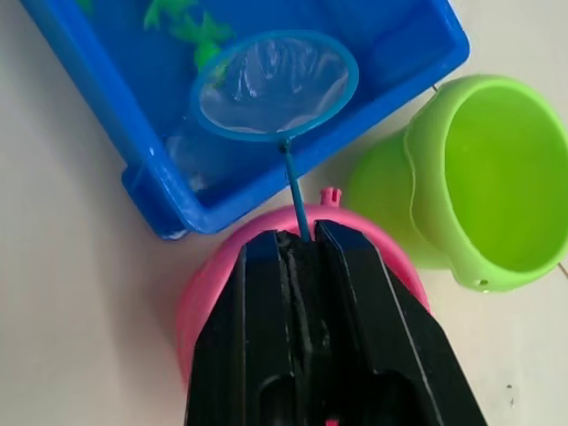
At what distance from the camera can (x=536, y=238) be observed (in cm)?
25.1

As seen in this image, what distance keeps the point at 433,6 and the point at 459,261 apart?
14.4 cm

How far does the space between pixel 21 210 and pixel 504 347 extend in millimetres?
351

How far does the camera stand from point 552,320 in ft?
1.228

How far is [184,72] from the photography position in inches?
9.30

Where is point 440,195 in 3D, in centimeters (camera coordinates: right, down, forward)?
(7.4, -0.8, 20.7)

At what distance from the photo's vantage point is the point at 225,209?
18.8cm

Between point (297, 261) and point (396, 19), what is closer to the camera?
point (297, 261)

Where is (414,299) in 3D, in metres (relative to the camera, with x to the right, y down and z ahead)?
(0.020, 0.013, 0.066)

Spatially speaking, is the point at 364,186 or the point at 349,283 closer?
the point at 349,283

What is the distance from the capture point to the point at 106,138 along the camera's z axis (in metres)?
0.223

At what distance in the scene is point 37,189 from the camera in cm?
20.4

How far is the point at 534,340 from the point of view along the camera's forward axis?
0.361 m

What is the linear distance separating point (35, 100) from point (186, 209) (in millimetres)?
102

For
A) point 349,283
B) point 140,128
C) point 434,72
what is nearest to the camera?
point 349,283

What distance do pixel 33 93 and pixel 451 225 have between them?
0.702ft

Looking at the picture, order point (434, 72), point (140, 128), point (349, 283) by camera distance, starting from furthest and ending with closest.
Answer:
point (434, 72), point (140, 128), point (349, 283)

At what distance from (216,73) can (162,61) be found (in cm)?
5.6

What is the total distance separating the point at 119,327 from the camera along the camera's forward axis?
21.3cm

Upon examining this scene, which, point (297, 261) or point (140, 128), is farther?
point (140, 128)

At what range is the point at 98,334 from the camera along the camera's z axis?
208 mm

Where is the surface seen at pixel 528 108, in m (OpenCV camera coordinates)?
(0.139, -0.060, 0.250)

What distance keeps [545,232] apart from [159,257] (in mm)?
218
